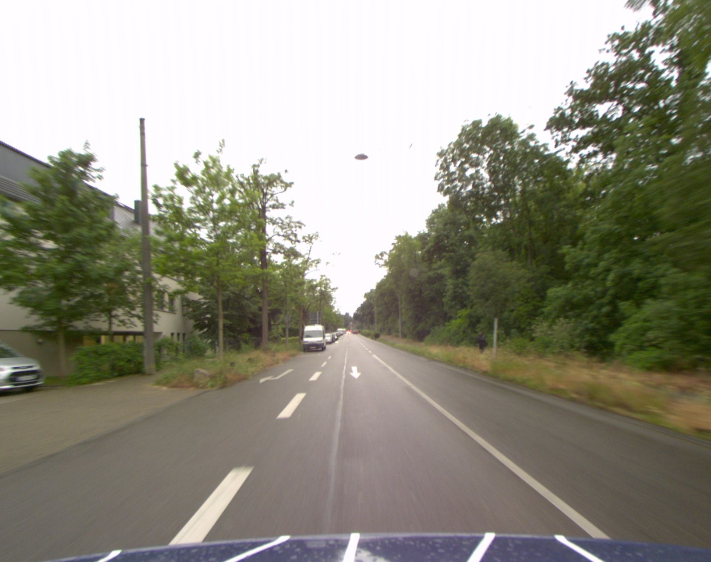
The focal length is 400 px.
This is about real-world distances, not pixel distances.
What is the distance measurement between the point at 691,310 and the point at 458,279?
27276 millimetres

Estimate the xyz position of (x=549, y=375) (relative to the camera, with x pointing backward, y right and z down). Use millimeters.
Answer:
(-10817, 5404, 2654)

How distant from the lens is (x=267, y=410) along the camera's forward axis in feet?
28.7

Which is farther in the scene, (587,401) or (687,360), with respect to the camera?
(687,360)

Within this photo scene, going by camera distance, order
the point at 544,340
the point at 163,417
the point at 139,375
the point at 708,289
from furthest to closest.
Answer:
the point at 544,340, the point at 139,375, the point at 708,289, the point at 163,417

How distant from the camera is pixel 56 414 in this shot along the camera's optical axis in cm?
876

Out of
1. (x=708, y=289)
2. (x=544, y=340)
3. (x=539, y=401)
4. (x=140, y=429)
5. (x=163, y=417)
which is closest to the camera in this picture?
(x=140, y=429)

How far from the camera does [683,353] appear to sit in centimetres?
1309

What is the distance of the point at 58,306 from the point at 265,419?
379 inches

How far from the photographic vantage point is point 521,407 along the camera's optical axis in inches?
351

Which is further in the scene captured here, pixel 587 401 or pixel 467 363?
pixel 467 363

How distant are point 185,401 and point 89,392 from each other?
3.88 m

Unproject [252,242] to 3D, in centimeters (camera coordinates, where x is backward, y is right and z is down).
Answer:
(-1674, -420, -151)

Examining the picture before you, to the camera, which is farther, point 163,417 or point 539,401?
point 539,401

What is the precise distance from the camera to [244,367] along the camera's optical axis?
16.6 meters

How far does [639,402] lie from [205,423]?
8.50 meters

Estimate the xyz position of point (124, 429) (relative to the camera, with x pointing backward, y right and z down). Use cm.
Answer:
(-752, -454, 291)

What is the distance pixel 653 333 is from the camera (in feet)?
53.9

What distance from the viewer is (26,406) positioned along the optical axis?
992 centimetres

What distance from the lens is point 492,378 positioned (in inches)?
543

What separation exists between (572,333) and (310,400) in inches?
633

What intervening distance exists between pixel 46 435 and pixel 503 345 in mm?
27722

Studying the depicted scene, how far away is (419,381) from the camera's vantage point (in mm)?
13485
